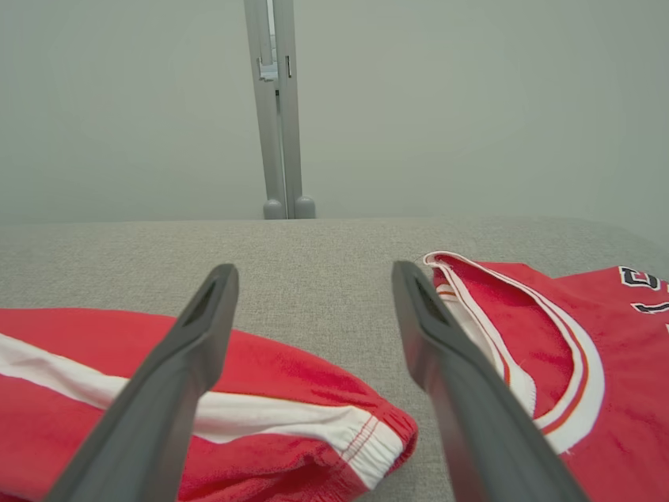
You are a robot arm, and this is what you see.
The z-distance from the camera to the shorts at (32, 387) is 18.0 centimetres.
Comparing the spot at (356, 73) with the spot at (535, 382), the object at greater depth is the spot at (356, 73).
The segment joining the spot at (356, 73) and the shorts at (32, 387) has a length of 61.4 centimetres.
The range from the camera to the spot at (299, 51) is 61.6 centimetres.
The estimated depth of the spot at (589, 204) from the camera is 79.2 centimetres.
The range from the camera to the spot at (123, 290) is 30.8 centimetres.
Of the spot at (465, 131) and the spot at (260, 223), the shallower in depth is the spot at (260, 223).
distance from the spot at (589, 204) to the spot at (465, 131) is roughly 30.8 centimetres
